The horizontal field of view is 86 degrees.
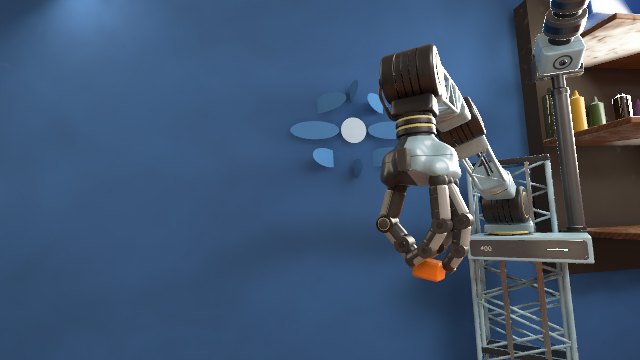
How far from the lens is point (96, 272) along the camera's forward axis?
1365mm

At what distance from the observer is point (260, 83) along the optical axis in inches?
61.52

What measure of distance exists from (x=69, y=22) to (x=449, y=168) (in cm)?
172.4

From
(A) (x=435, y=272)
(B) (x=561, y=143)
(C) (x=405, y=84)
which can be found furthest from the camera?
(B) (x=561, y=143)

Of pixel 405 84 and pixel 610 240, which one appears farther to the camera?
pixel 610 240

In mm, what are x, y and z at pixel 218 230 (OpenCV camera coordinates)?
(-433, 216, 1459)

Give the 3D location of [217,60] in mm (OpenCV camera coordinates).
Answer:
(-463, -540, 1543)

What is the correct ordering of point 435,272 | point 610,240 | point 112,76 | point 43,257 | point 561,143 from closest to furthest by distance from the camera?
point 435,272
point 561,143
point 43,257
point 112,76
point 610,240

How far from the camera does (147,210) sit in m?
1.42

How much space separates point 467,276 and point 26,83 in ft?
6.88

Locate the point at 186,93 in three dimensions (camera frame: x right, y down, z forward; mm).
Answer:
(-588, -381, 1504)

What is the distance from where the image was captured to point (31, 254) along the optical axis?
1.34m

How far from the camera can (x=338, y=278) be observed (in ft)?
4.98

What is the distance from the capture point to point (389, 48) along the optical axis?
168.8 centimetres

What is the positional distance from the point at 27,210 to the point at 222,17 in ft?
3.75

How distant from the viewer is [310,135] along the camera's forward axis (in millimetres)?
1539

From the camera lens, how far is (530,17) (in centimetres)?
169.9

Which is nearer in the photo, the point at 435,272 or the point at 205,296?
the point at 435,272

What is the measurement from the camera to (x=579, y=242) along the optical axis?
103.1cm

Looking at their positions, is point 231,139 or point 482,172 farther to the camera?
point 231,139

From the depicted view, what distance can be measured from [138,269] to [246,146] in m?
0.67

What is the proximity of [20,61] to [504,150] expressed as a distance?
221.7cm

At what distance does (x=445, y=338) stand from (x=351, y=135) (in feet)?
3.36
